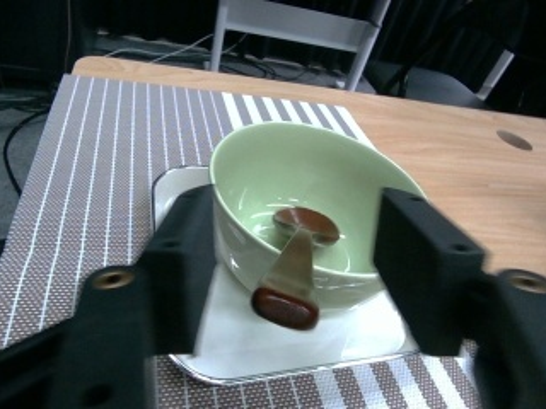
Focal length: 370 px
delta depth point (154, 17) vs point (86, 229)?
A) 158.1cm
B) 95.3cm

A

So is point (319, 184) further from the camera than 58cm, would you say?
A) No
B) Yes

A

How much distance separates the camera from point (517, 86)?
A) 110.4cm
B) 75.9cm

A

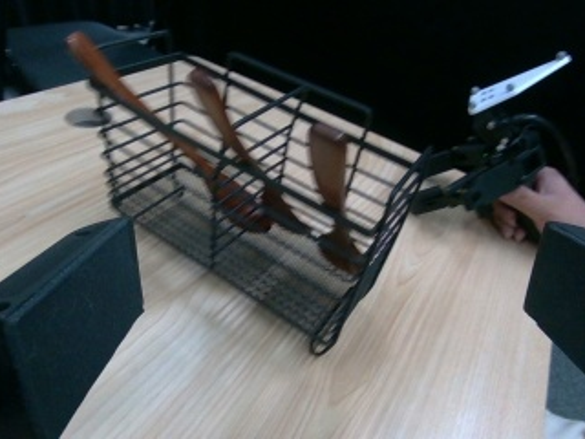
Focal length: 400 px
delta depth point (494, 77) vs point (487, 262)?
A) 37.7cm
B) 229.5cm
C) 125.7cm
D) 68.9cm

D

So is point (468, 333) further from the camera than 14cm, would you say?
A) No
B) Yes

B

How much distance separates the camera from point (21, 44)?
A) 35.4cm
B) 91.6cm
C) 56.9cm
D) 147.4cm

B

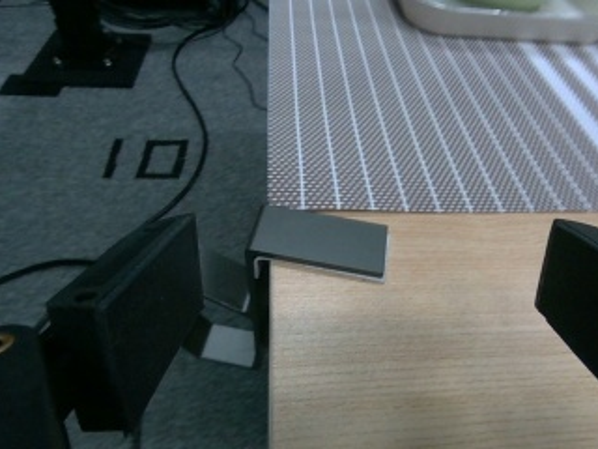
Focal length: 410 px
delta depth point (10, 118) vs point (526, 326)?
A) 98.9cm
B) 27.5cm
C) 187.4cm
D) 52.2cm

A

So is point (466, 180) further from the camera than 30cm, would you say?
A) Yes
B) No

B

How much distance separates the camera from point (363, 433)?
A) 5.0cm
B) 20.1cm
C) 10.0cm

C

